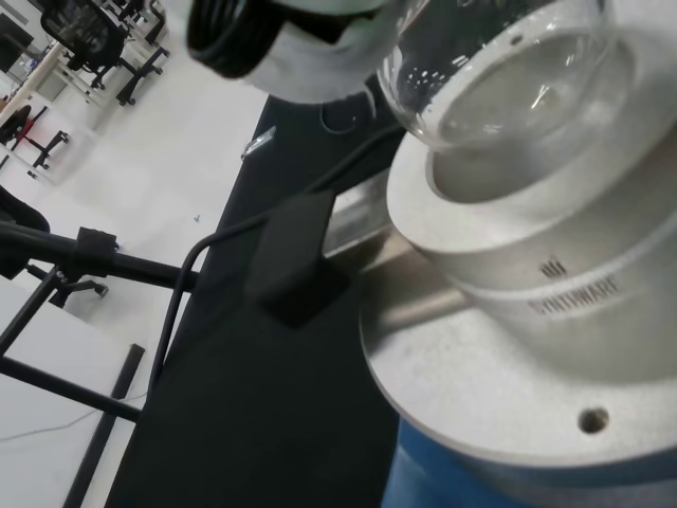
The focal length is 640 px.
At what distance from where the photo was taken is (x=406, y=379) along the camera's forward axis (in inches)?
6.37

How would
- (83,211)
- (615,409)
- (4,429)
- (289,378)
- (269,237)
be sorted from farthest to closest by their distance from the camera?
(83,211)
(4,429)
(289,378)
(269,237)
(615,409)

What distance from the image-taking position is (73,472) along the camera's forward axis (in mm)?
2006

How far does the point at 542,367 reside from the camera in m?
0.14

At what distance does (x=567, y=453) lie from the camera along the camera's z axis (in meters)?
0.12

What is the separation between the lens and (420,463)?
0.19 meters

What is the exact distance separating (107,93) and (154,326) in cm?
388.4

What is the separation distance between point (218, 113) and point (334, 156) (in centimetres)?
301.6

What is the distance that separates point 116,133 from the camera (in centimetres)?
477.5

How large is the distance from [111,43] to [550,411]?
581.8 cm

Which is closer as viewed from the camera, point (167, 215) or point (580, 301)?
point (580, 301)

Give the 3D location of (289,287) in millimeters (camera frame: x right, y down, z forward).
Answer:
(-15, 9, 185)

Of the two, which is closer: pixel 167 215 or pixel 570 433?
pixel 570 433

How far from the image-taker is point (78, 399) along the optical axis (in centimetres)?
85.0

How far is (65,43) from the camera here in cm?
528.7

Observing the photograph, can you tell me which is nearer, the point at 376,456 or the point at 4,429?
the point at 376,456

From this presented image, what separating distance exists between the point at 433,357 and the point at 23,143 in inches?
256.23

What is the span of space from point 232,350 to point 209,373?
0.072 ft

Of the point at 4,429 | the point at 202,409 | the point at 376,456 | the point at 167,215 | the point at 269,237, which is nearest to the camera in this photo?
the point at 269,237

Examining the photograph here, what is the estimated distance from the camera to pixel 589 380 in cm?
12.8

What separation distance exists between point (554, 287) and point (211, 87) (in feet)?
12.64

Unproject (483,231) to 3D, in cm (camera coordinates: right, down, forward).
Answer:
(2.9, -0.5, 13.3)

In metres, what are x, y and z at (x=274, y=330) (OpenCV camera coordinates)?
(-0.042, 0.048, 0.405)
